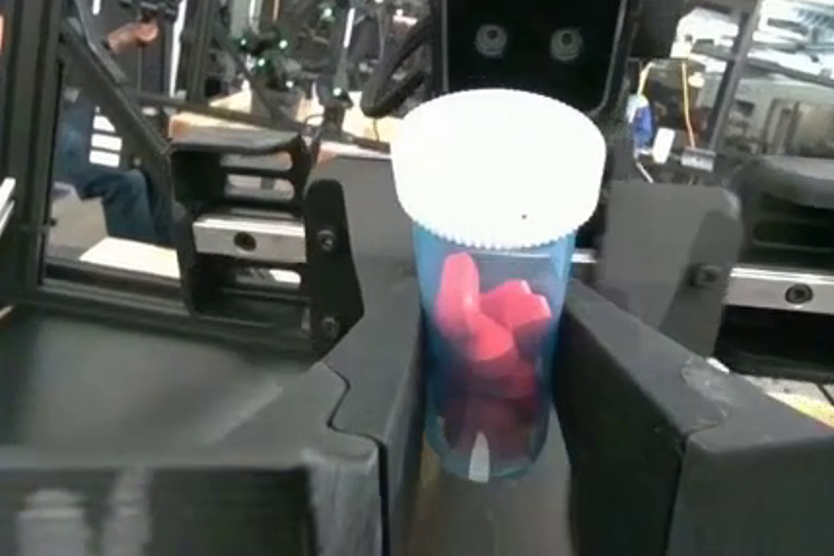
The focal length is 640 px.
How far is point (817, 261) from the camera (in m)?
0.159
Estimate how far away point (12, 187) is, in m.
0.476
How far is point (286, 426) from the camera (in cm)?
6.1
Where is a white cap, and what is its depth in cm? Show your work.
Location: (494, 150)
Edges: (393, 169), (603, 169)
Size in pixels = 603 − 393 = 210 px
Physical size ≈ 2.5 cm
Depth = focal length × physical size ÷ size in pixels = 640 × 2.5 ÷ 210 = 7.6 cm
